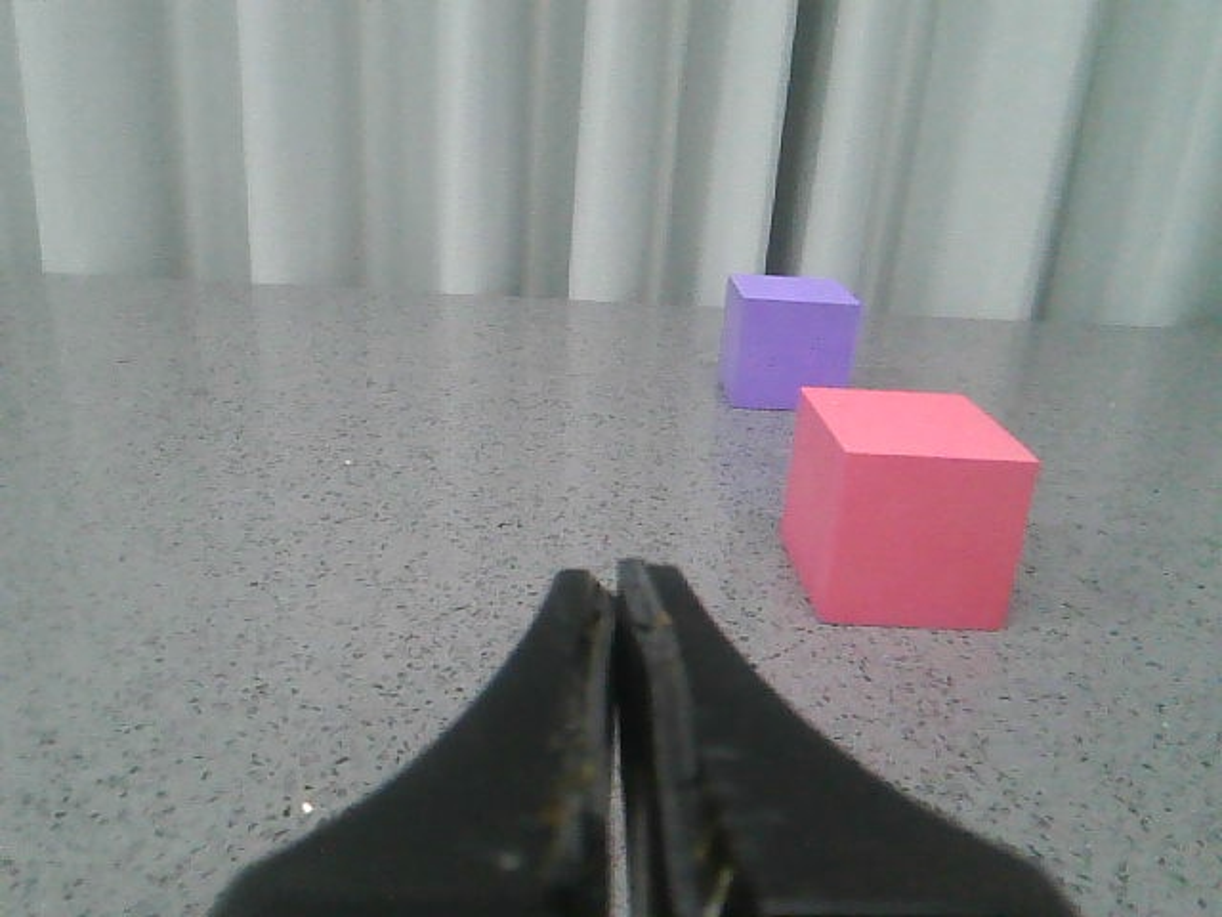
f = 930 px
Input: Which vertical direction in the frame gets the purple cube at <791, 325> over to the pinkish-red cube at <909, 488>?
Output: down
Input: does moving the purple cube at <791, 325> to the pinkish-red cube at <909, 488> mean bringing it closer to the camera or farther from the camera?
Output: closer
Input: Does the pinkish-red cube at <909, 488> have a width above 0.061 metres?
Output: yep
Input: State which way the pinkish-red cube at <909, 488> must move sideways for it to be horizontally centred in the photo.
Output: left
